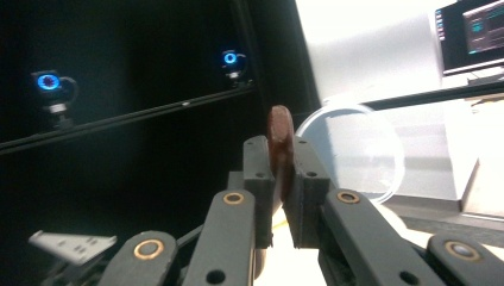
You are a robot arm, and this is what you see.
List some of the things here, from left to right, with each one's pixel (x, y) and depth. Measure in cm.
1. black camera: [57, 93], 98.2 cm
2. black camera: [234, 62], 153.9 cm
3. clear plastic lid: [358, 148], 32.0 cm
4. computer monitor: [470, 32], 121.2 cm

